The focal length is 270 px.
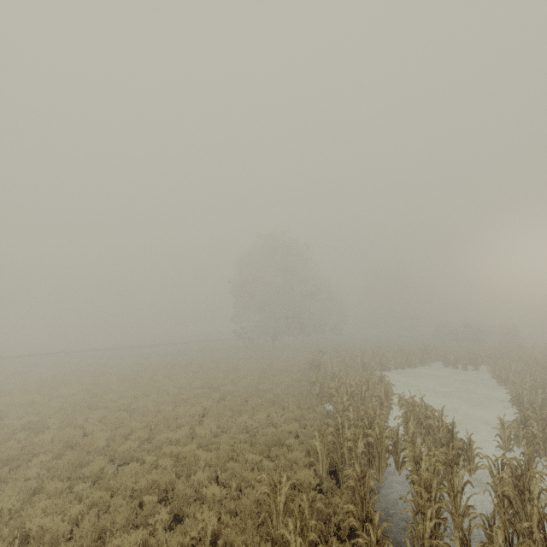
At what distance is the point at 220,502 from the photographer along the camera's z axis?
7.56 metres

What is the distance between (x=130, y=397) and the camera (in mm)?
15828

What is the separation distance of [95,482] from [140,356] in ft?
88.9

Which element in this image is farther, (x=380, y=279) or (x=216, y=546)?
(x=380, y=279)

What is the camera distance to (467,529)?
427cm

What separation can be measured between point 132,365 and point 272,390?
53.3 ft

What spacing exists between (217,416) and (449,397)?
1623 centimetres

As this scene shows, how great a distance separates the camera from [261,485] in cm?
807

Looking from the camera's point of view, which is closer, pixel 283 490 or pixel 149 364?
pixel 283 490

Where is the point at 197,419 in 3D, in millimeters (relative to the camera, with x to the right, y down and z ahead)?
(-3613, 6960, 13062)

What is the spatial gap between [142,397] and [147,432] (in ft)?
15.7

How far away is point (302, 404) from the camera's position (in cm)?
1501

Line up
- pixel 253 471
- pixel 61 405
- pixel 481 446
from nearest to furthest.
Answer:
pixel 253 471 < pixel 481 446 < pixel 61 405

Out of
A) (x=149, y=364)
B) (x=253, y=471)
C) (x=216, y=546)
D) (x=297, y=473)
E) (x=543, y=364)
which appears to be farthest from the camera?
(x=149, y=364)

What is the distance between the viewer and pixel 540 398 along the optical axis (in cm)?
1469

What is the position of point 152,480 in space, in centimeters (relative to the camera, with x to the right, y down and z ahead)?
(-352, 603, 795)

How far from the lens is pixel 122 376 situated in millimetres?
21625

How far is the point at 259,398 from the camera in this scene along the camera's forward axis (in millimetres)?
16297

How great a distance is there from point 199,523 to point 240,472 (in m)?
2.24

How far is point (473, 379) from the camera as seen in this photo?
2438 centimetres

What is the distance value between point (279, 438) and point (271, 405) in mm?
3426

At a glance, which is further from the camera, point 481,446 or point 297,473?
point 481,446
